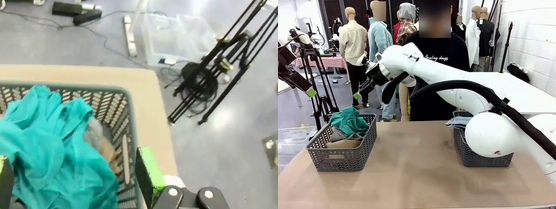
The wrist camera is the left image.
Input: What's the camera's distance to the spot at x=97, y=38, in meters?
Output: Approx. 1.768 m.
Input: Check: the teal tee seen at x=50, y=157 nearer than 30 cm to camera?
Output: Yes.
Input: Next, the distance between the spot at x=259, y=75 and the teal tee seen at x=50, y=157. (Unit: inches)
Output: Approx. 99.7 in.
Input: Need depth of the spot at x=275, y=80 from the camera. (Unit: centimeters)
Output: Approx. 230.4 cm.
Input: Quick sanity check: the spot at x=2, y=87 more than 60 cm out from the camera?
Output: No.
